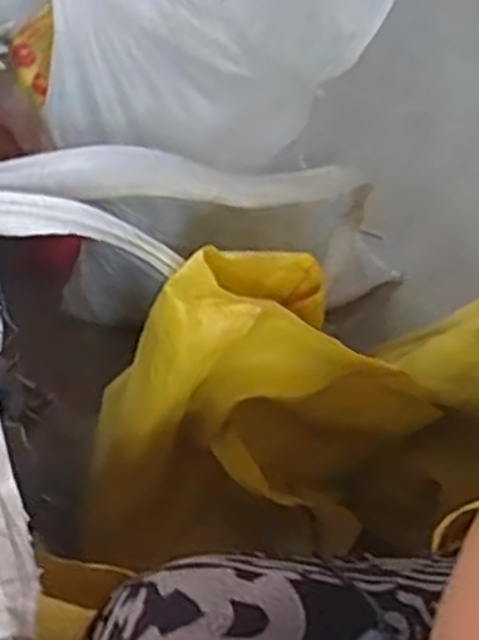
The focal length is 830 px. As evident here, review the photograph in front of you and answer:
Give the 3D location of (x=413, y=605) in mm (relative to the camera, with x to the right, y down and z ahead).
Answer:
(93, 155, 473)

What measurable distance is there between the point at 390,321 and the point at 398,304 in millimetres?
29

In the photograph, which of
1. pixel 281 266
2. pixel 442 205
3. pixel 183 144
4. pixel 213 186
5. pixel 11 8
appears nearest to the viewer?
pixel 281 266

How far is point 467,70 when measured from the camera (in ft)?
4.615

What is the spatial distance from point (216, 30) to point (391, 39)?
667 millimetres

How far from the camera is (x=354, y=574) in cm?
49.1

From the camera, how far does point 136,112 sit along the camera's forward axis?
84.0 centimetres

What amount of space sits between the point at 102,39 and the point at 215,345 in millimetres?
365

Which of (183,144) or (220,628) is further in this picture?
(183,144)

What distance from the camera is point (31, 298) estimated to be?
3.681 ft

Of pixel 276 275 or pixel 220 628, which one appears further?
pixel 276 275

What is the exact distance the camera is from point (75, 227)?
24.43 inches

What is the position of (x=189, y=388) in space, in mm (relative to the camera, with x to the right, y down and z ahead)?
(-42, 56, 690)

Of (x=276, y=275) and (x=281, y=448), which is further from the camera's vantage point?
(x=281, y=448)

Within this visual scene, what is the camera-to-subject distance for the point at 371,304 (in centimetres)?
116.4

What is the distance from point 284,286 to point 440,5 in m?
0.868

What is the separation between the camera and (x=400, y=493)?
2.518 feet

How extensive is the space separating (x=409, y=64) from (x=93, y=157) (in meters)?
0.848

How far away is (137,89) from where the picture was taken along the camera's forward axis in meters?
0.830

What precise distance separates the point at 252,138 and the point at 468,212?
53.5cm

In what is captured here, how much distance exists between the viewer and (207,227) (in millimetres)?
940

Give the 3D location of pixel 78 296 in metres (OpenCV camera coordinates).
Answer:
(-0.227, -0.033, 1.147)

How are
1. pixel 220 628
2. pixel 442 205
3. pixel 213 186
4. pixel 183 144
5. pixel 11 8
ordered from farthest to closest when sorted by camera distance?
pixel 442 205, pixel 11 8, pixel 183 144, pixel 213 186, pixel 220 628
